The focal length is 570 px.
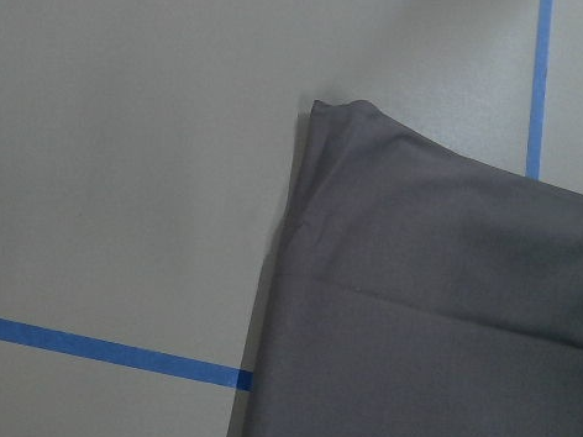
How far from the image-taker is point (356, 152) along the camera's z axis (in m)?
0.349

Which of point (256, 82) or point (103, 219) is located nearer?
point (103, 219)

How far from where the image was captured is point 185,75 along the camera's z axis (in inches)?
13.20

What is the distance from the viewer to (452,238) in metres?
0.352

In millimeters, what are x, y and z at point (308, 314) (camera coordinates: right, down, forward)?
(9, 53, 315)

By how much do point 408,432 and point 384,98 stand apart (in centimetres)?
20.0

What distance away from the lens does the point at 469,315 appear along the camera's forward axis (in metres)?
0.342

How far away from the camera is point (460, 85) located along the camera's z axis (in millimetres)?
382

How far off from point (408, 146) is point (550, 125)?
0.109 meters

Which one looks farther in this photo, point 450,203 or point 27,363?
point 450,203

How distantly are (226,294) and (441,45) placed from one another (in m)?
0.220

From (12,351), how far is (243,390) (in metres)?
0.117

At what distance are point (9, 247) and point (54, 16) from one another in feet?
0.441

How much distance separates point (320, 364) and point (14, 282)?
0.540 feet

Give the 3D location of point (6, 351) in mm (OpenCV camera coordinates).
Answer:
(-139, 65, 276)

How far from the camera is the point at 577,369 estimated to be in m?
0.351

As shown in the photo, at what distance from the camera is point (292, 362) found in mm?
307

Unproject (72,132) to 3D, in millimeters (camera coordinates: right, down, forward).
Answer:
(-119, -47, 310)

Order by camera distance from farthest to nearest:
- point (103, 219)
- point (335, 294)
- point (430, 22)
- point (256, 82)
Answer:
1. point (430, 22)
2. point (256, 82)
3. point (335, 294)
4. point (103, 219)

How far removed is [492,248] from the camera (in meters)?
0.358

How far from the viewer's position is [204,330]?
0.302 metres

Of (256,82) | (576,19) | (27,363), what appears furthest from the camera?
(576,19)
